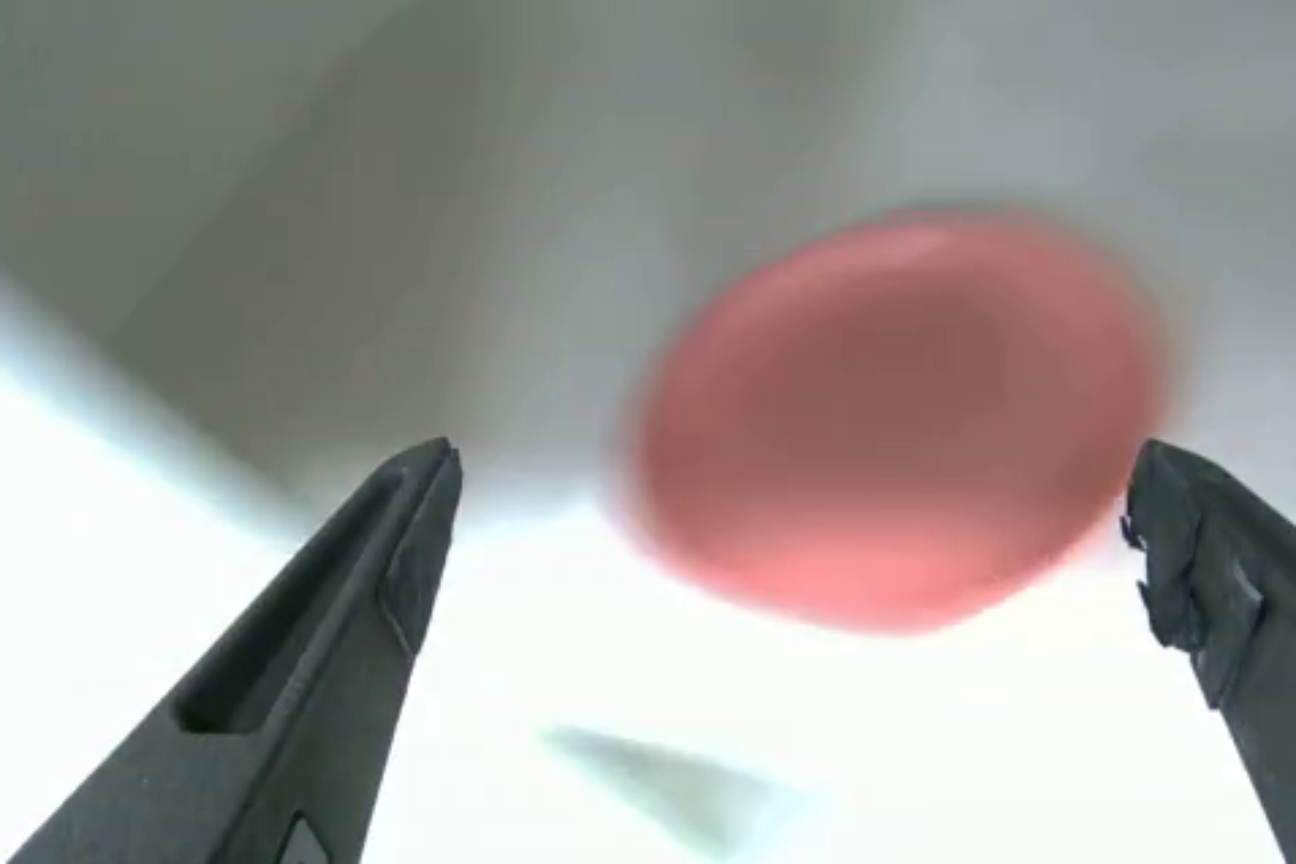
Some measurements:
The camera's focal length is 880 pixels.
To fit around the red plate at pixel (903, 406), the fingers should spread 16.6 centimetres.
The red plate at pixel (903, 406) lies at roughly 27.7 centimetres from the camera.
